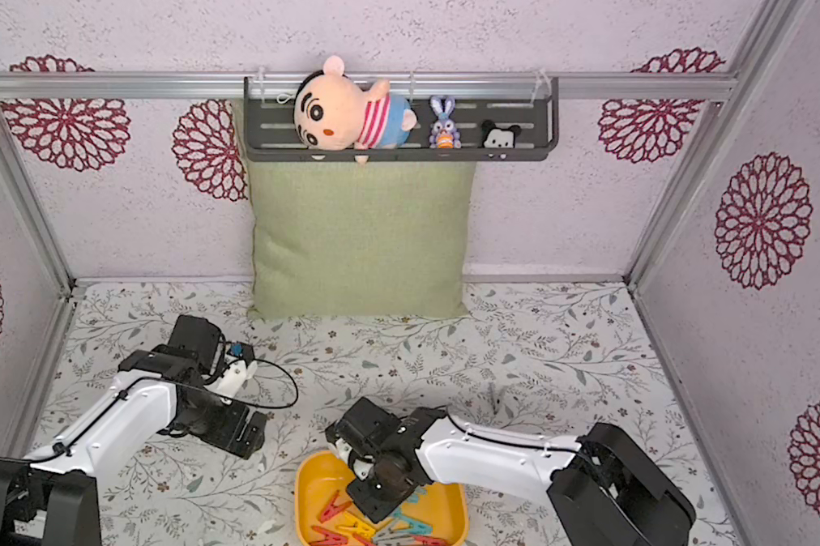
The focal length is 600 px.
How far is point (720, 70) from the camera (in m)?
0.969
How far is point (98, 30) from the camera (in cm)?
90.6
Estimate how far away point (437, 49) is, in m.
0.937
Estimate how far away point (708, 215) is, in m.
1.060
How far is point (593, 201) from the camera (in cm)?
116.0
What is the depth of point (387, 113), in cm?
87.5
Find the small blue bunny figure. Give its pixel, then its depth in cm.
(446, 135), 91.8 cm
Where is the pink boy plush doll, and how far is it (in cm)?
(335, 113), 85.8 cm
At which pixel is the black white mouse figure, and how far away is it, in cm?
(497, 141), 93.5 cm
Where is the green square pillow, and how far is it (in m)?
(334, 239), 1.027 m
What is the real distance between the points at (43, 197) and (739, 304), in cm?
123.0
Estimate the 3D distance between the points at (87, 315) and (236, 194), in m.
0.381
